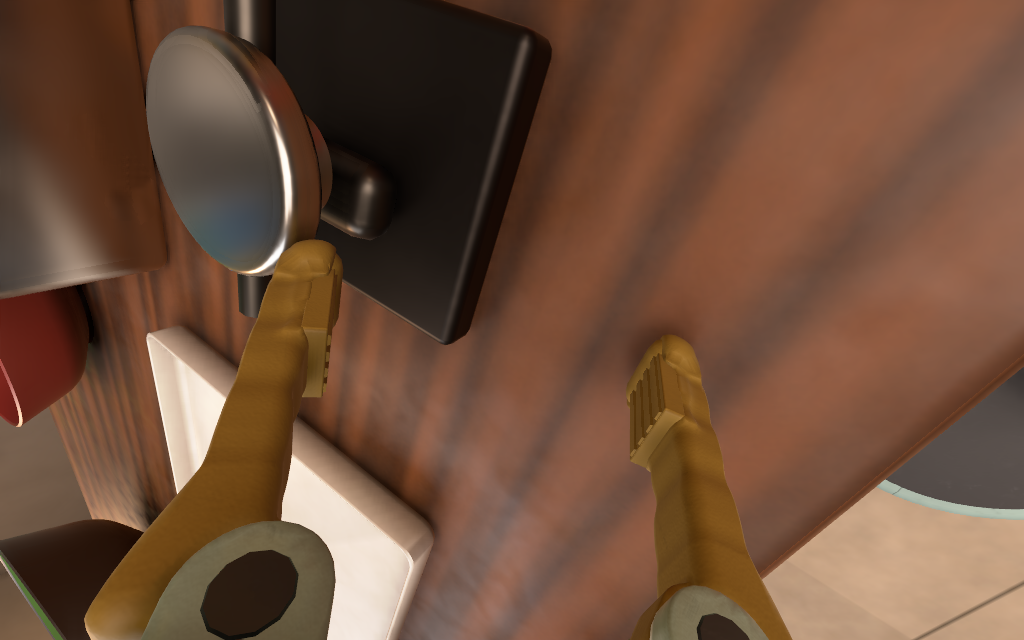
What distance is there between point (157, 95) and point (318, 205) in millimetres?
59

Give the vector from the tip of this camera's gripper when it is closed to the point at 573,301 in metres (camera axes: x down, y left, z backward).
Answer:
(-0.009, -0.029, -0.024)

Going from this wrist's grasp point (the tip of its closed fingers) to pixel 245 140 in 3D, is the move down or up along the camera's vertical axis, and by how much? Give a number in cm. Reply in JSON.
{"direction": "up", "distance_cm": 4.9}

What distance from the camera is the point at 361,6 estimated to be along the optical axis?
13.8 cm

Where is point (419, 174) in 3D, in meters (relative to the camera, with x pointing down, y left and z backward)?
(-0.054, 0.035, -0.150)

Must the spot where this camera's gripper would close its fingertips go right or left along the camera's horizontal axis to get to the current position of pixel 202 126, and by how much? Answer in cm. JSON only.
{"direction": "left", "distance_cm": 8.1}

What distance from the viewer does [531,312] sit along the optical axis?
0.170 m

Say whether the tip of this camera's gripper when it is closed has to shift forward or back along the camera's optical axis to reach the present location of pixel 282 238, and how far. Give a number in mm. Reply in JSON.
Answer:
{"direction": "back", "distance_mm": 24}

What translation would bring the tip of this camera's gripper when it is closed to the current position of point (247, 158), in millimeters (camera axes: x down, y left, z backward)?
(-45, 66, 29)

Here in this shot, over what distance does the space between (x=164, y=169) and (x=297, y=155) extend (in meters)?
0.061

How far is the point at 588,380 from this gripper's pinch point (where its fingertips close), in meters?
0.054

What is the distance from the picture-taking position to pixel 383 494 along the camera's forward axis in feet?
0.856

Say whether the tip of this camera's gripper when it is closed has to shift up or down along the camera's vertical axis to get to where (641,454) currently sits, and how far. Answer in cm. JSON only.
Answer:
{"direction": "down", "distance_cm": 3.6}

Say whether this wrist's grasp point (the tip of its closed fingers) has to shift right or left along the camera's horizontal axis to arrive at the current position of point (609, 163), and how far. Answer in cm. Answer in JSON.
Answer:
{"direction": "right", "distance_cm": 3.8}

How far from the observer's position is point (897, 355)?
0.382ft

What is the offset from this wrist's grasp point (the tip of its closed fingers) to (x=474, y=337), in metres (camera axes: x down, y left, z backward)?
(0.006, 0.013, -0.054)

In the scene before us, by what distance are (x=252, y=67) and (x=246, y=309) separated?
0.083 metres

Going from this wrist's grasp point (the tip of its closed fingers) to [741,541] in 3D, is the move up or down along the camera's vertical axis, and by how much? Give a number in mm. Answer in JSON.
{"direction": "down", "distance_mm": 41}

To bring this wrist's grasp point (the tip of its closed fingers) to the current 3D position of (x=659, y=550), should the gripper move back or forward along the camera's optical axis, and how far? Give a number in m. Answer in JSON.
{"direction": "back", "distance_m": 0.048}

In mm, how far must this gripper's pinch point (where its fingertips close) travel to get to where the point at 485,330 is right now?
50
